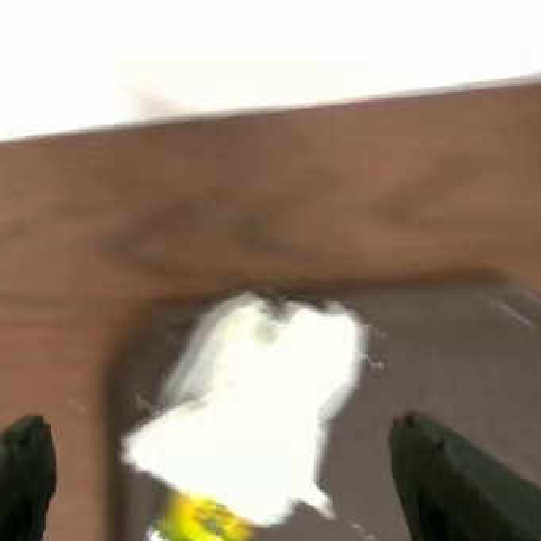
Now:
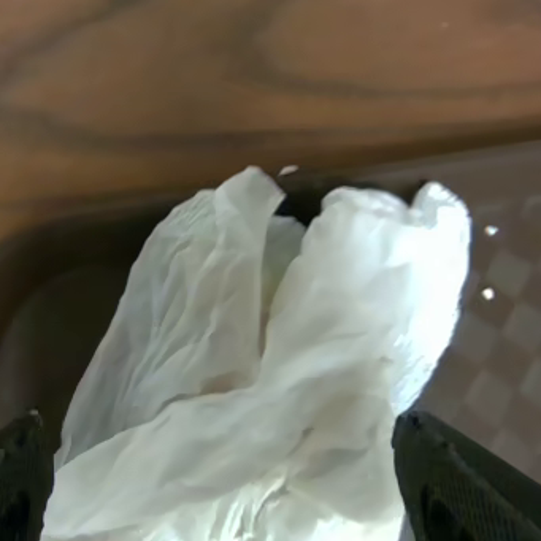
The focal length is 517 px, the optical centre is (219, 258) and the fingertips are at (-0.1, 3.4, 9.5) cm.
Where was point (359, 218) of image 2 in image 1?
[298, 312]
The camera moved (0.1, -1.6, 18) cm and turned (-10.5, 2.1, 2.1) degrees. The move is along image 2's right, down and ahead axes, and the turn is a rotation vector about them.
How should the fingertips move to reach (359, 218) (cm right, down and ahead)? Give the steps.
Same point in image 1: (298, 312)
Lens distortion: small
Without the rotation = (298, 312) rotated by (10.5, -2.1, -2.1) degrees = (279, 214)
Disparity in x = 279 − 359 = -80 px
Pixels from centre = 279 − 219 = 60 px
Depth = (focal length × move right − pixels from centre × move ahead) / disparity = (517 × 0.1 − 60 × 18) / (-80) = (51.7 − 1080) / (-80) = -1028.3 / (-80) = 12.9 cm
Right of the camera = (x − centre x) × depth / focal length = (359 − 219) × 12.9 / 517 = 3.5 cm
Down from the camera = (y − centre y) × depth / focal length = (218 − 258) × 12.9 / 517 = -1.0 cm
From the fingertips = (right, down, depth) − fingertips = (3.5, -1.0, 12.9) − (-0.1, 3.4, 9.5) = (3.6, -4.4, 3.4) cm
Between the fingers? no
